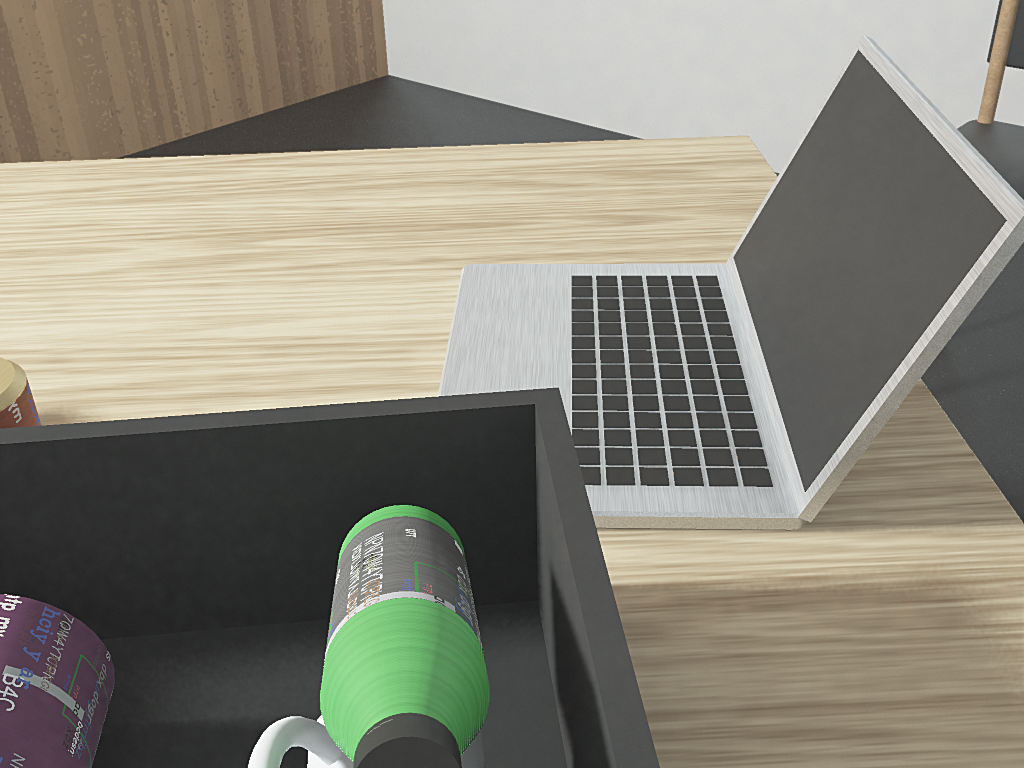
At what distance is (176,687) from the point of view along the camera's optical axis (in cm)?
49.3

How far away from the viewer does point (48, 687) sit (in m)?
0.40

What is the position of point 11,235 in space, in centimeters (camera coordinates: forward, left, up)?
(94.5, 44.1, 13.1)

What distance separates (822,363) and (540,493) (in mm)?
221

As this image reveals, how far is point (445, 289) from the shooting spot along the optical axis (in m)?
0.84

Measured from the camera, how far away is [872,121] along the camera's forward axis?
67.2cm

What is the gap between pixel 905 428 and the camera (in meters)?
0.66

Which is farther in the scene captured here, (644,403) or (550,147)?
(550,147)

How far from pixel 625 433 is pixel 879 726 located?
0.753ft

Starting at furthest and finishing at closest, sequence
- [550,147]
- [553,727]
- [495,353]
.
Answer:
1. [550,147]
2. [495,353]
3. [553,727]

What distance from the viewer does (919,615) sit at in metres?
0.53

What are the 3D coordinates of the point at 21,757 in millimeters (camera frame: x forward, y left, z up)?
(374, 171, -130)

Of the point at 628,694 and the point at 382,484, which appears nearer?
the point at 628,694

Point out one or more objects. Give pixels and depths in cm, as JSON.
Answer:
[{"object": "laptop", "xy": [762, 329], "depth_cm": 71.7}]

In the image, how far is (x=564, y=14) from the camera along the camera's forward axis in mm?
3312

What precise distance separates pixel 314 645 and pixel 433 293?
0.38 metres

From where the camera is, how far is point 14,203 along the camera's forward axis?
1008 millimetres

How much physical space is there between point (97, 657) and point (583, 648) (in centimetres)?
20.6
